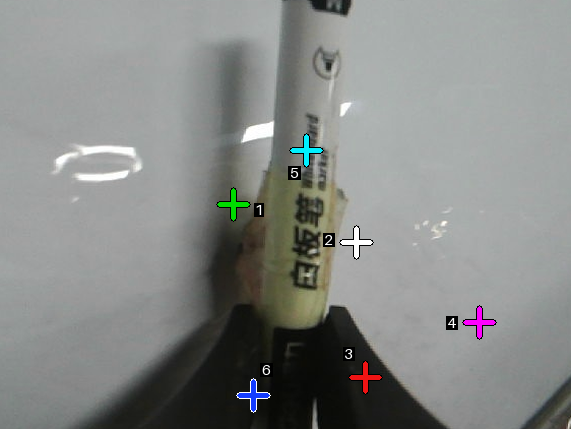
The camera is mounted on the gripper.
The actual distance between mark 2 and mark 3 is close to 0.070 m.
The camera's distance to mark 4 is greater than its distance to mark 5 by 0.104 m.
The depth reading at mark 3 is 0.084 m.
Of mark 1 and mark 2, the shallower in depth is mark 1.
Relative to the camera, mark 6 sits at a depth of 0.085 m.
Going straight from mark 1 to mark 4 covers 0.123 m.
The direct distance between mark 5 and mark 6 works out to 0.044 m.
